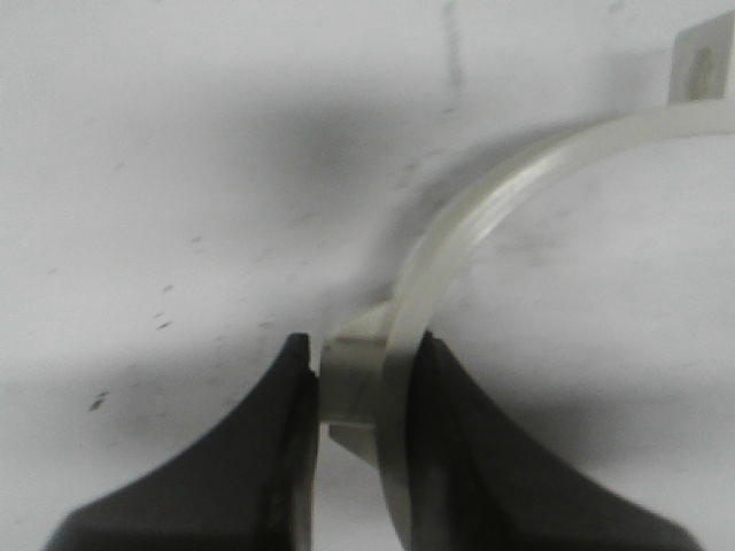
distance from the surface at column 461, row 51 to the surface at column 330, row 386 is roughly nine centimetres
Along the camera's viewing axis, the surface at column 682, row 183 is fifteen centimetres out.
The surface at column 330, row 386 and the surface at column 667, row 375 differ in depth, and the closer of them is the surface at column 330, row 386.
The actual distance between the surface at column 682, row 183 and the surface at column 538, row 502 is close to eleven centimetres.
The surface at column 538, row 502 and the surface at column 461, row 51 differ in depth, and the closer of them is the surface at column 538, row 502.
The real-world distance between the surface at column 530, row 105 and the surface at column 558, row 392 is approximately eight centimetres.
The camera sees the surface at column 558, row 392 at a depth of sixteen centimetres.
